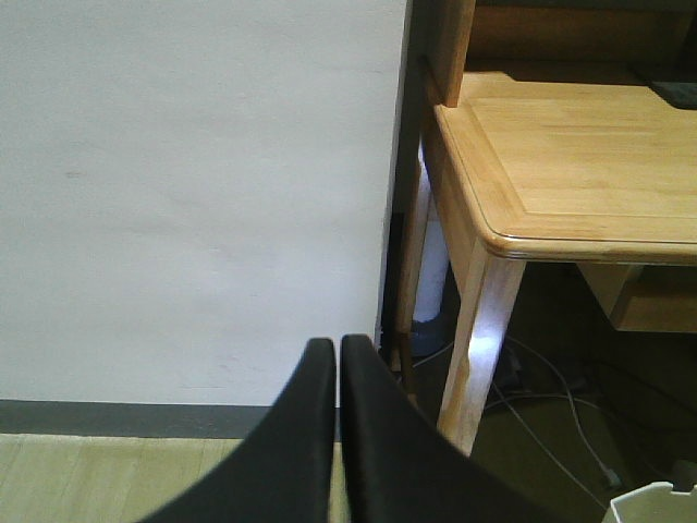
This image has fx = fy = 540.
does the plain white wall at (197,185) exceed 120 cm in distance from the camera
No
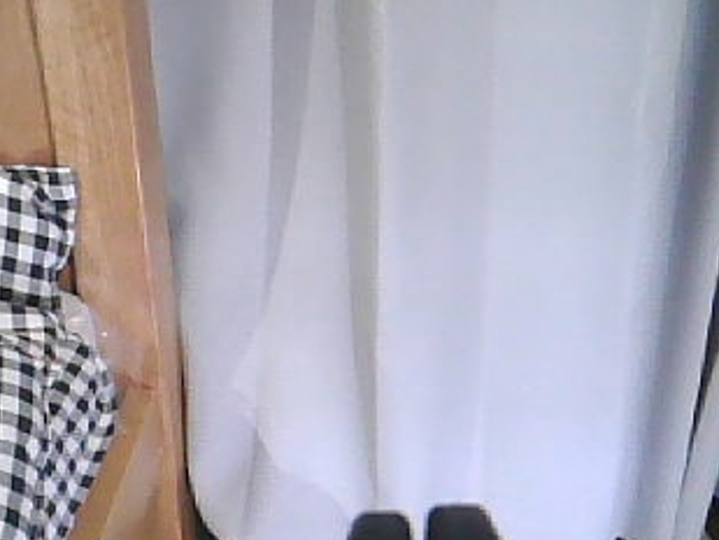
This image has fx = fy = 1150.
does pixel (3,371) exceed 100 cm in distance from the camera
No
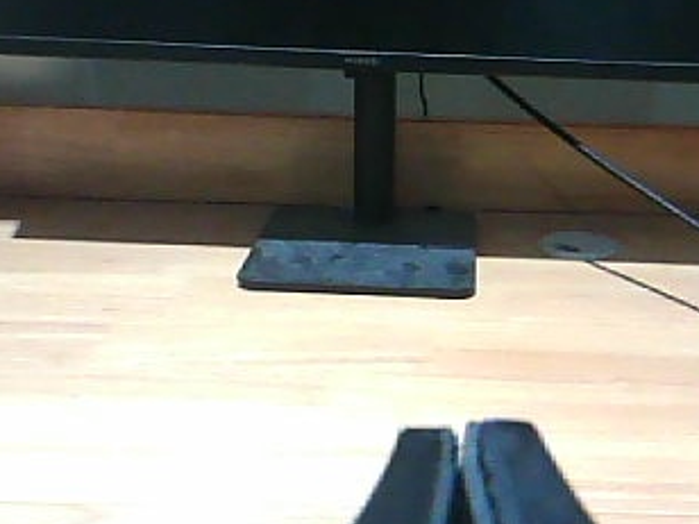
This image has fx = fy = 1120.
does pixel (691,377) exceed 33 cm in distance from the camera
Yes
